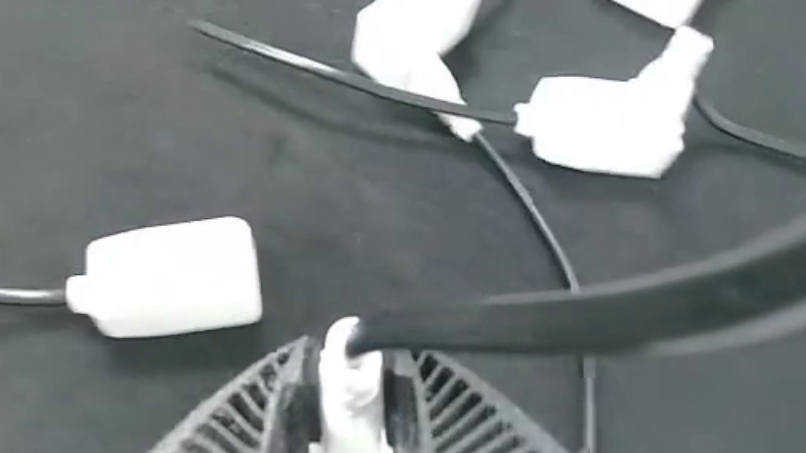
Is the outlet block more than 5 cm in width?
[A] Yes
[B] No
B
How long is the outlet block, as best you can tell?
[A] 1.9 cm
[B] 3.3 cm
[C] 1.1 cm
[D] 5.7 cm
D
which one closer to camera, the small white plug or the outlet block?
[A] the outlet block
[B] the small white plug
B
